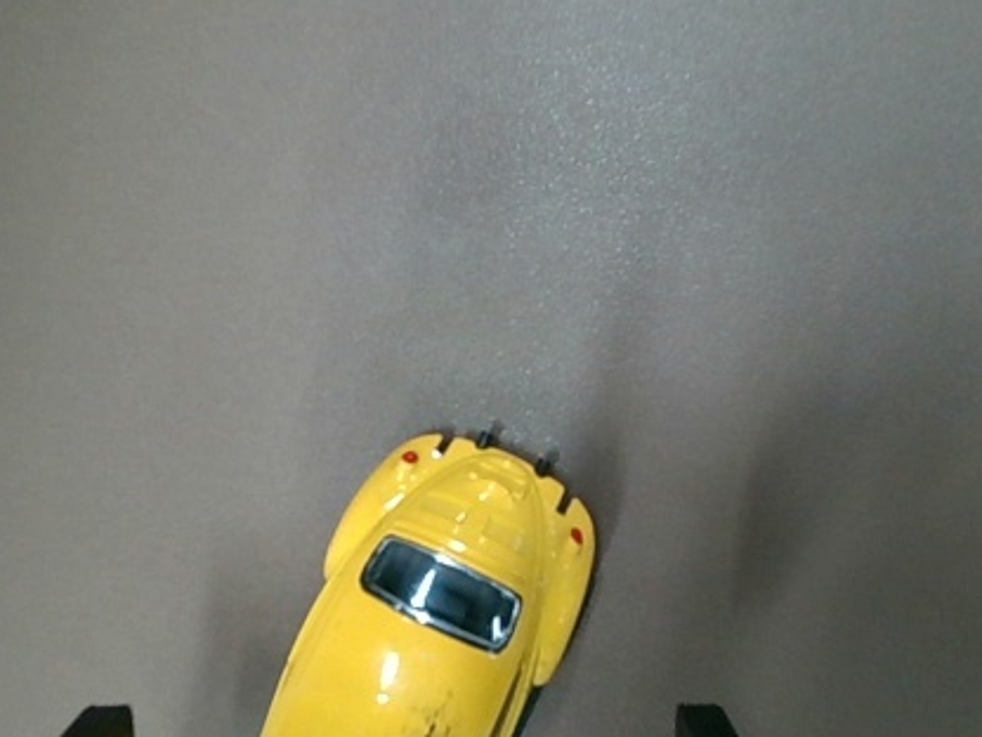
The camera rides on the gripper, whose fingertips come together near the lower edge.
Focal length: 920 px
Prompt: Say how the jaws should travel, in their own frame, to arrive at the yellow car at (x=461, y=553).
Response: It needs 10 mm right, 32 mm up and 4 mm back.

